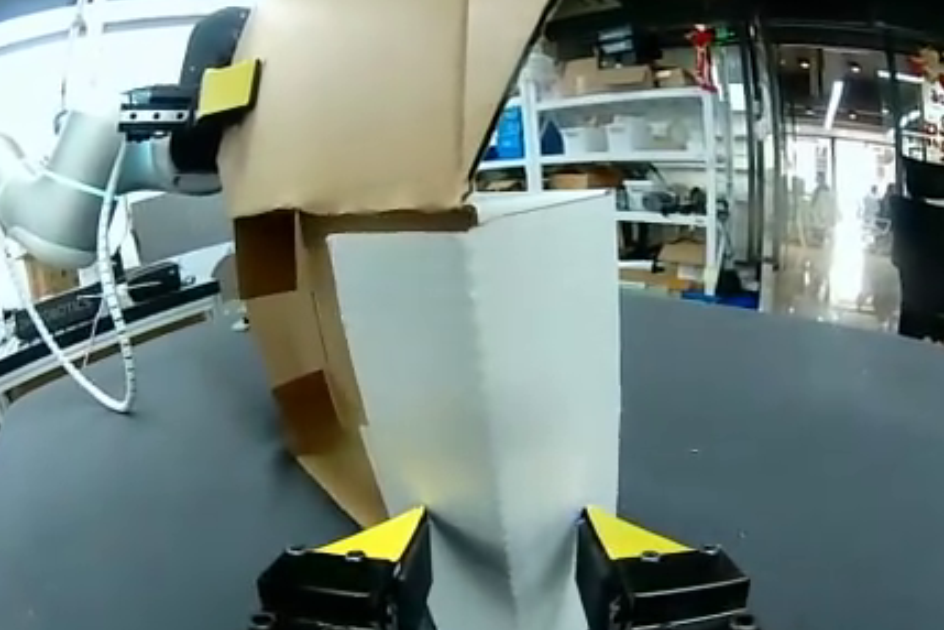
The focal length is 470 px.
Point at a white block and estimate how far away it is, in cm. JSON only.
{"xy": [485, 375], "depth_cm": 7.8}
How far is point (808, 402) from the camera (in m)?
0.269
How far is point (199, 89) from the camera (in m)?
0.193
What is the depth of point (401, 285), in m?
0.083
